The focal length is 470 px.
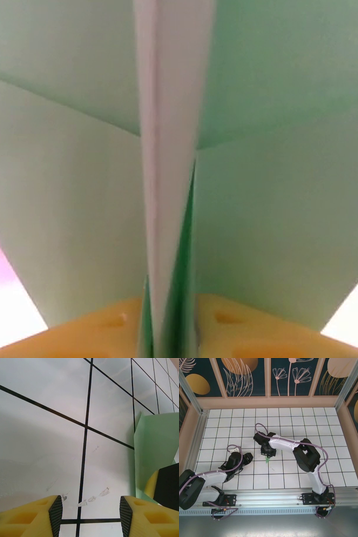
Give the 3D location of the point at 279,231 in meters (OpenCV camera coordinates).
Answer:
(0.020, 0.010, 0.095)

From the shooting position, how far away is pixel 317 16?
84mm

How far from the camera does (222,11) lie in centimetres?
8.5

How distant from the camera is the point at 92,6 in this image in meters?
0.084

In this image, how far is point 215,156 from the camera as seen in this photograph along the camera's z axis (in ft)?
0.292

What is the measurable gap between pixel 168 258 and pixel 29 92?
4.3 centimetres

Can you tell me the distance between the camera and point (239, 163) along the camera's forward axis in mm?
89

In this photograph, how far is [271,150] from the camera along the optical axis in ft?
0.287

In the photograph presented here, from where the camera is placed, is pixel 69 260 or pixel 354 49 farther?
pixel 69 260

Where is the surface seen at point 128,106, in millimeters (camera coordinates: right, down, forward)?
(-10, -14, 89)

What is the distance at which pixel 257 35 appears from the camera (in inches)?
3.36

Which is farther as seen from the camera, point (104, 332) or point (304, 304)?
point (304, 304)

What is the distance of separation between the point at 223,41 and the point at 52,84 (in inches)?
1.36

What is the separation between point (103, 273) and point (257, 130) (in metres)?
0.047

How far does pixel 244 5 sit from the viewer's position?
0.277 ft

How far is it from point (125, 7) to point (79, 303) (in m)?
0.066

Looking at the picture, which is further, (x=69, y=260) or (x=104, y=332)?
(x=69, y=260)

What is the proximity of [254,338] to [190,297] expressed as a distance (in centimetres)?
1.7

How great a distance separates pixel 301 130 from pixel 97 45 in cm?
4.1

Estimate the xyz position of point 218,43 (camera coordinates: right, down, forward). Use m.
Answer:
(0.008, -0.026, 0.087)

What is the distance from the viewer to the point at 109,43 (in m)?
0.086
